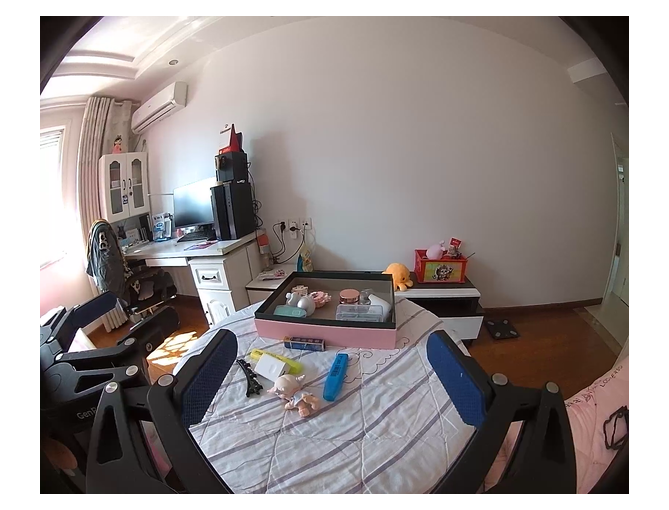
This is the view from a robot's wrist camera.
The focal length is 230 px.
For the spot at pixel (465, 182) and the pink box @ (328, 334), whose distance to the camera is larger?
the spot at pixel (465, 182)
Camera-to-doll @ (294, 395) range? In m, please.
about 0.29 meters
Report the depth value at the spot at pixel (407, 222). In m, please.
about 1.48 meters
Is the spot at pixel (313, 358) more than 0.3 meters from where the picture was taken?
yes
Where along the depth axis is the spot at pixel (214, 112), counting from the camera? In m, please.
about 1.42 meters
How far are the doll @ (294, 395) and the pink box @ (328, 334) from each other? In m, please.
about 0.15 meters
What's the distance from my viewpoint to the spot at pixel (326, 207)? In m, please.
about 1.55 meters
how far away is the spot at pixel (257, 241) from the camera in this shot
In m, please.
about 1.56 meters
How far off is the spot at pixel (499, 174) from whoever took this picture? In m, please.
about 1.21 meters
